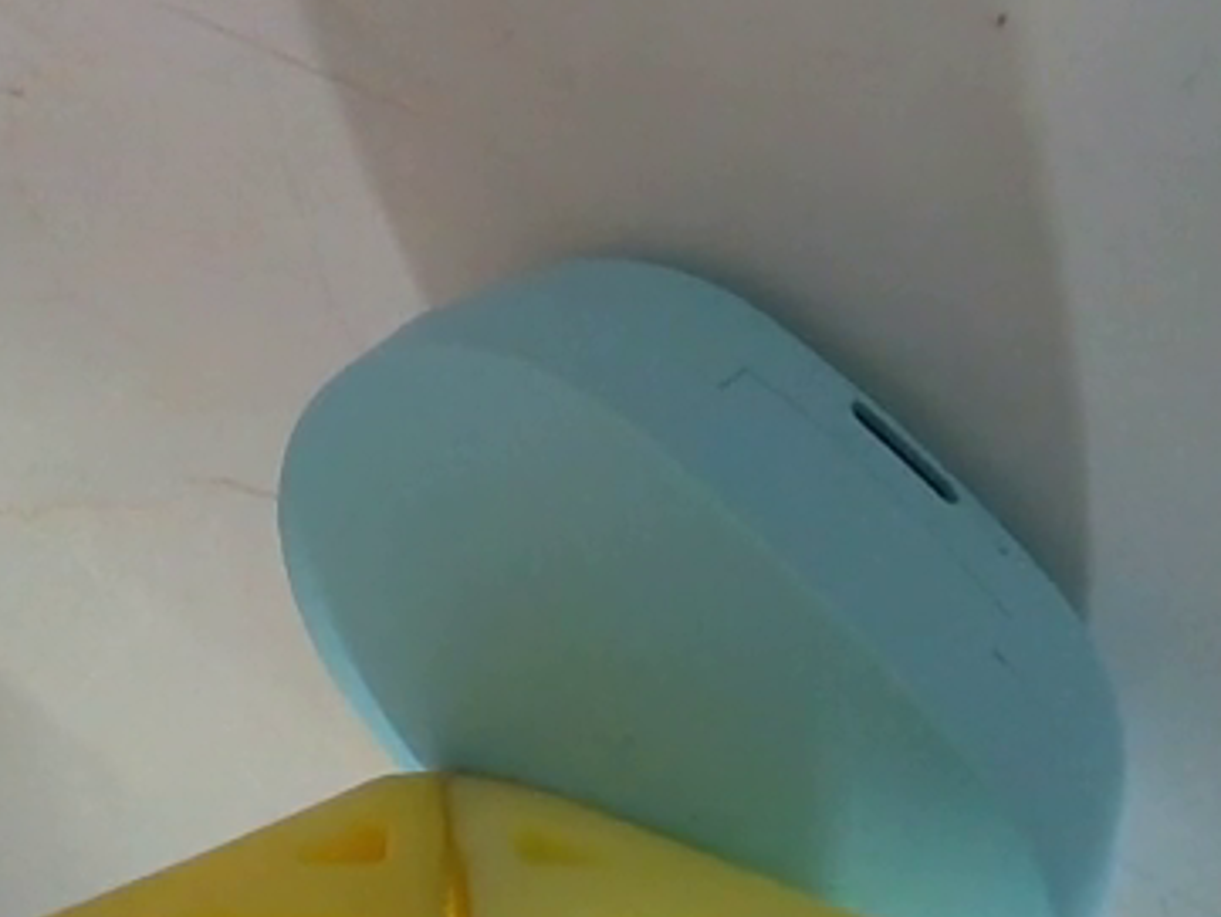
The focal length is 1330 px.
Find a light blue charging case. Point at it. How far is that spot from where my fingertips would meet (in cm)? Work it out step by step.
Where the fingertips would meet: at (465, 840), depth ≈ 9.4 cm
Light blue charging case: at (624, 560), depth ≈ 7.6 cm
Ahead = object depth - fingertip depth = 7.6 - 9.4 = -1.8 cm
Right of the fingertips ≈ 0.9 cm
Down from the fingertips ≈ -2.3 cm
Distance = sqrt(ahead^2 + right^2 + down^2) = sqrt((-1.8)^2 + 0.9^2 + (-2.3)^2) = 3.1 cm
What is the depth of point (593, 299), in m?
0.09
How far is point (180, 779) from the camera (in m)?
0.17
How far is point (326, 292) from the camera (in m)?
0.12
